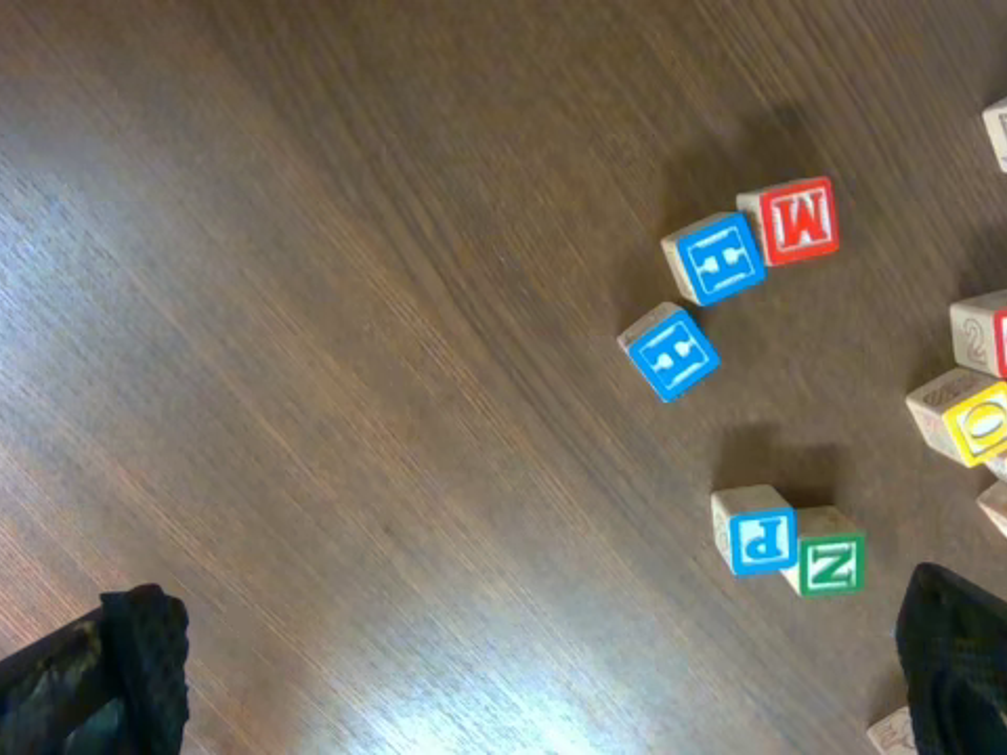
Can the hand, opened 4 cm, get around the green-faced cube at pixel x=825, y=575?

Yes.

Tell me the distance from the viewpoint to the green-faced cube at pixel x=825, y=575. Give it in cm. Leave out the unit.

31.4

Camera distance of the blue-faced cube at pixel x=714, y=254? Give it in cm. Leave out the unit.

28.0

